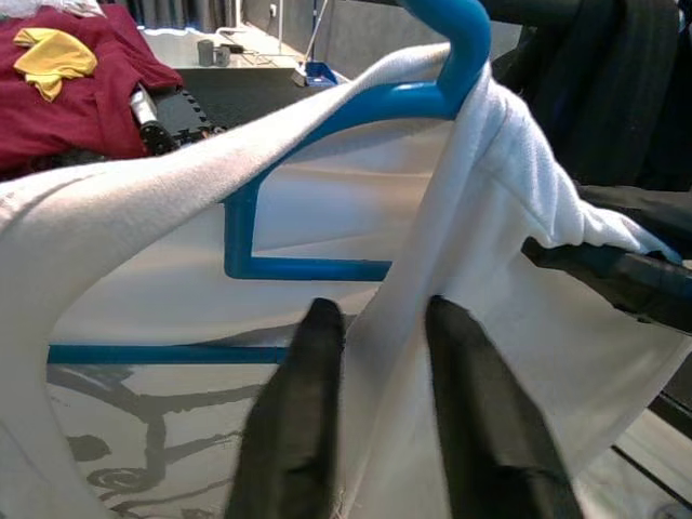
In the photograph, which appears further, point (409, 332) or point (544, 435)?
point (409, 332)

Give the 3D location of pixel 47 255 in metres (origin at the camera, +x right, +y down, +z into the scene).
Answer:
(-0.064, 0.000, 0.094)

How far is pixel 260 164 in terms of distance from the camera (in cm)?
8.8

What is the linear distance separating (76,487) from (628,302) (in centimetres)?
20.8

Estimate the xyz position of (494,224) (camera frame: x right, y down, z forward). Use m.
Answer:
(0.037, -0.008, 0.107)

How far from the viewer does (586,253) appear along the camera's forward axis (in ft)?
0.440

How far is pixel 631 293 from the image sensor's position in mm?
145

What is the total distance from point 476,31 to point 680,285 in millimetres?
119

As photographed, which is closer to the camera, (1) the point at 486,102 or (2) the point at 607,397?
(1) the point at 486,102

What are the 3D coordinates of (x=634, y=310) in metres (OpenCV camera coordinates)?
(0.102, 0.019, 0.153)

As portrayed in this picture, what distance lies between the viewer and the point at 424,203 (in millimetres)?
100

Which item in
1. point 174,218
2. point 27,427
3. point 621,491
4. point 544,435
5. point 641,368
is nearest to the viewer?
point 544,435

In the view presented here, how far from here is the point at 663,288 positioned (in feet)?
0.475

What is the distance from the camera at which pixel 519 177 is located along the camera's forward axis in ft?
0.329

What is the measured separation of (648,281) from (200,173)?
14.3 cm

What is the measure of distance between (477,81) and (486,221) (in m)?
0.032

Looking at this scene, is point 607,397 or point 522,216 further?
point 607,397

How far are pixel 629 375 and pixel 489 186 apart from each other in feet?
0.536

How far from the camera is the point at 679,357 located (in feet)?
0.676

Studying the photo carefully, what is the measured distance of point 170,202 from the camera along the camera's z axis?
0.086m

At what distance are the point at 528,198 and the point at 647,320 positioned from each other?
3.83 inches

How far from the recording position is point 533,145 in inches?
3.87

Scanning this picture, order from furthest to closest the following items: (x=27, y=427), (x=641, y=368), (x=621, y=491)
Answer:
(x=621, y=491), (x=641, y=368), (x=27, y=427)
